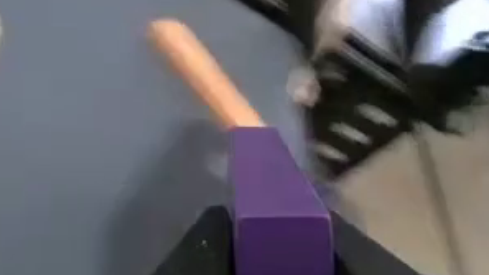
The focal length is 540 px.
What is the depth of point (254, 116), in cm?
44.2
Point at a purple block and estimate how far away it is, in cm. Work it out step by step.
Pixel: (284, 236)
Opposite edges: (234, 250), (331, 246)
Span in the image = √((331 − 234)² + (250 − 246)²) = 97 px
True span ≈ 1.5 cm
Distance from the camera = focal length × true span / span in the image = 540 × 1.5 / 97 = 8.4 cm
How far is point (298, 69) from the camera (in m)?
0.563
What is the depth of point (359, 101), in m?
0.662
